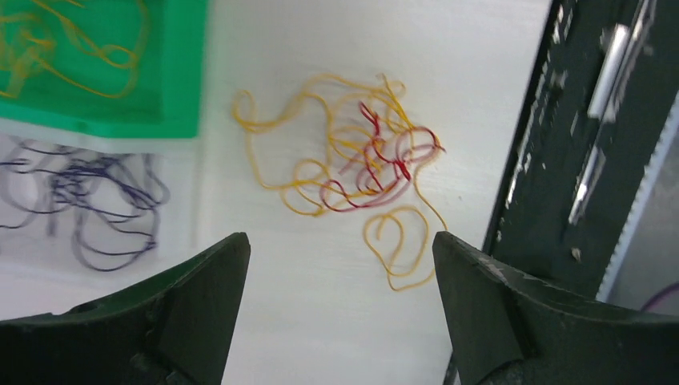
jaw tips to the green tray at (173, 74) forward along the approach axis:
14.6 cm
the green tray offset from gripper (L/R):
12.2 cm to the left
